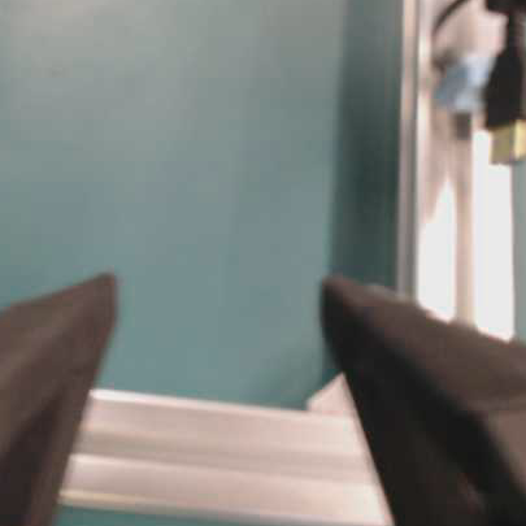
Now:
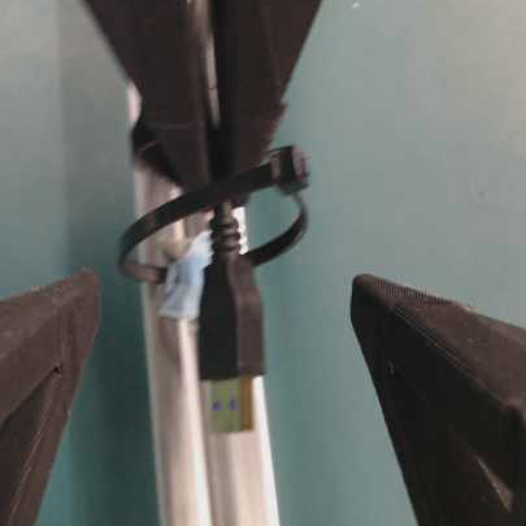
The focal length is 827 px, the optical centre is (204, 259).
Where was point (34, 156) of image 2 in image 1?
out of view
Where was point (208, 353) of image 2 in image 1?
[490, 102]
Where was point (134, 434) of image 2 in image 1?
[373, 208]
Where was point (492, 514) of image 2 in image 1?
on the gripper
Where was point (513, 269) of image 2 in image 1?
out of view
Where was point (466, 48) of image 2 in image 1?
out of view
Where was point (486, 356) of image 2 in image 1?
on the gripper
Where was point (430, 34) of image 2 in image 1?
out of view
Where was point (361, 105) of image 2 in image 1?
out of view
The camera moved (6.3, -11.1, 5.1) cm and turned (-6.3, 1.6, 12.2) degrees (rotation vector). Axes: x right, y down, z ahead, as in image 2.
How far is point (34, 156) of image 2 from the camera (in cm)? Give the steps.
Same point in image 1: out of view, so can't triangulate
Depth ≈ 25.7 cm
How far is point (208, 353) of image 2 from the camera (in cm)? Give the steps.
Same point in image 1: (490, 102)
Lens distortion: small
With the camera's turn undone = (490, 102) rotated by (6.3, -1.6, -12.2) degrees = (423, -49)
Disparity in y = -49 − 353 = -402 px
Pixels from centre = -49 − 259 = -308 px
Depth = (focal length × move down − pixels from centre × move ahead) / disparity = (827 × (-11.1) − (-308) × 5.1) / (-402) = (-9179.7 − (-1570.8)) / (-402) = -7608.9 / (-402) = 18.9 cm
